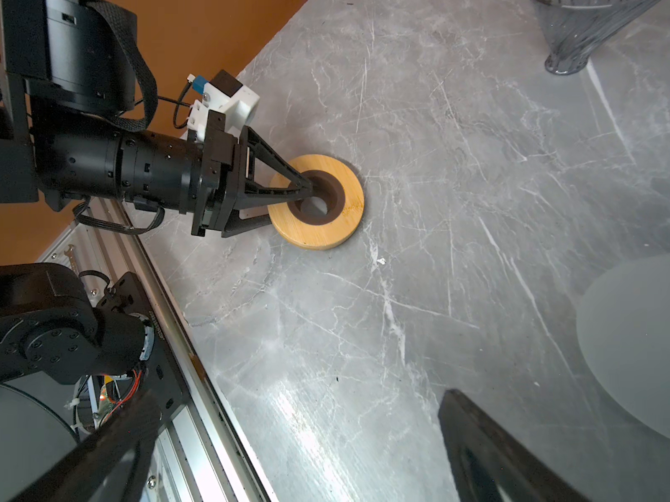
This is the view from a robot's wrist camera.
As far as I can tell, pixel [349, 335] is 26 cm from the camera.
In this photo, of pixel [536, 278] and pixel [344, 126], the one closer to the camera is pixel [536, 278].
From the camera's viewpoint, the closer of pixel [421, 370] and pixel [84, 230] is pixel [421, 370].
Depth comparison of pixel [106, 89] and pixel [475, 455]: the farther is pixel [106, 89].
